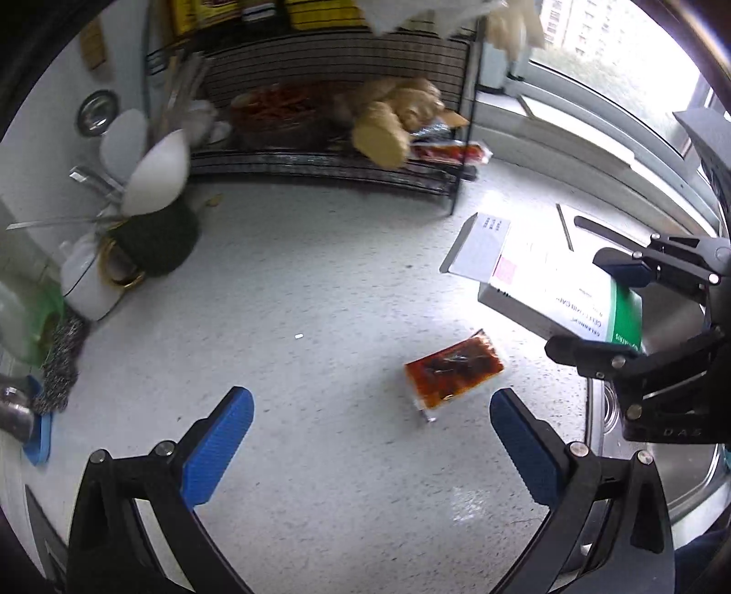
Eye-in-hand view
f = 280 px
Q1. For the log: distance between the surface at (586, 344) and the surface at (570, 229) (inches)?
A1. roughly 9.0 in

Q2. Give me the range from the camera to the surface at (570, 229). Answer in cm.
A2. roughly 26.5 cm

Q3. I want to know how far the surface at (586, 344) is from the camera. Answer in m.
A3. roughly 0.114 m

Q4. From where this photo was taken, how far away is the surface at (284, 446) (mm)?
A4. roughly 171 mm

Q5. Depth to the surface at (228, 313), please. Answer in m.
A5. roughly 0.217 m

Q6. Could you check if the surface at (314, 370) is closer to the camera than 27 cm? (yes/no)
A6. yes

